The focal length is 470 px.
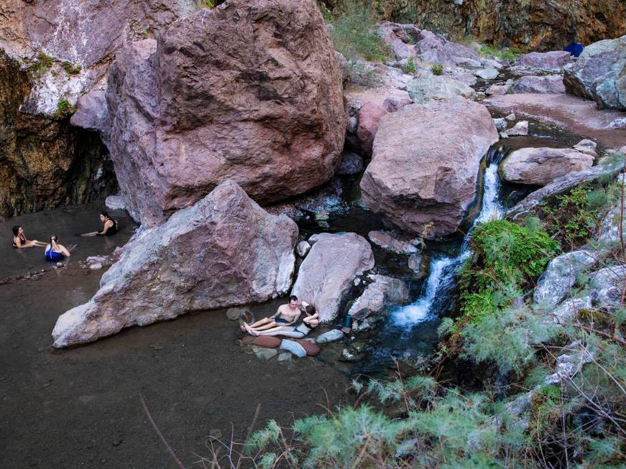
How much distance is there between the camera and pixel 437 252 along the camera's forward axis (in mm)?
7601

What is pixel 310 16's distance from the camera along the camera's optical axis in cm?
790

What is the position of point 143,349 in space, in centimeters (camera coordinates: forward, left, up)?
(615, 220, -149)

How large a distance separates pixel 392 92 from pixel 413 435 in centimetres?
1016

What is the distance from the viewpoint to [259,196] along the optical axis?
8.75m

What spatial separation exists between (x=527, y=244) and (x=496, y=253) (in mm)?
376

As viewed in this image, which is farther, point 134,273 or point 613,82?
point 613,82

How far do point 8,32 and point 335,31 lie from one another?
769 centimetres

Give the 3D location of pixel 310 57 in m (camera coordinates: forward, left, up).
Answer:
(8.09, 0.05, 3.03)

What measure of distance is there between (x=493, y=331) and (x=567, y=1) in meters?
22.3

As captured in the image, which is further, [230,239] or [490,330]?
[230,239]

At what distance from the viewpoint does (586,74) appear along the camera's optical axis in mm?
11002

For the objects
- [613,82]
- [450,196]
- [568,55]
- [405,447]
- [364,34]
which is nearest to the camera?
[405,447]

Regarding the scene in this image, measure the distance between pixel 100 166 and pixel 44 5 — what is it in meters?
3.39

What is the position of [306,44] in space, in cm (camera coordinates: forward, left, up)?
(797, 11, 322)

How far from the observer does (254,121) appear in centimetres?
808

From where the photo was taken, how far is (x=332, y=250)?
7564mm

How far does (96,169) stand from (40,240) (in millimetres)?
2428

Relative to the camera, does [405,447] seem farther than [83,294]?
No

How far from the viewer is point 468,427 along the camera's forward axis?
265 cm

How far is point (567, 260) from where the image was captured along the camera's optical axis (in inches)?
188

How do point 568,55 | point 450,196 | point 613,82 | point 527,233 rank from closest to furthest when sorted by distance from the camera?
1. point 527,233
2. point 450,196
3. point 613,82
4. point 568,55

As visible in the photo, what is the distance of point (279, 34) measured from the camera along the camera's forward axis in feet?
25.2
